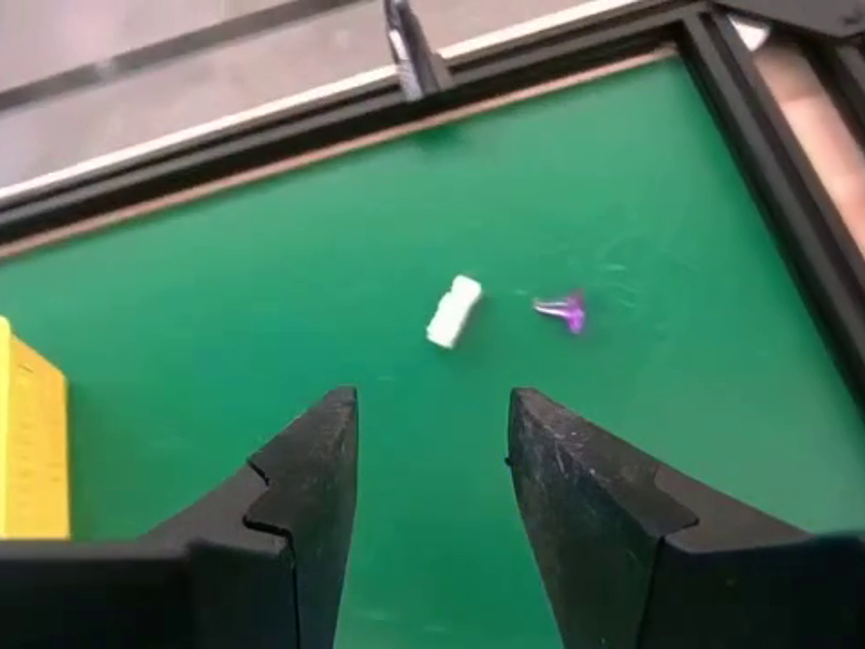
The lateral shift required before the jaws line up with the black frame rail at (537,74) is 6.3 centimetres to the right.
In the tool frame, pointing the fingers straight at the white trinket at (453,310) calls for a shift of 1.6 centimetres to the right and 3.5 centimetres down.
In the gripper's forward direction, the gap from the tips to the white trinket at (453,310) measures 16.0 centimetres.
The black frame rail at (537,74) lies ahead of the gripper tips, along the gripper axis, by 23.5 centimetres.
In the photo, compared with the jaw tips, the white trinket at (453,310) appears higher.
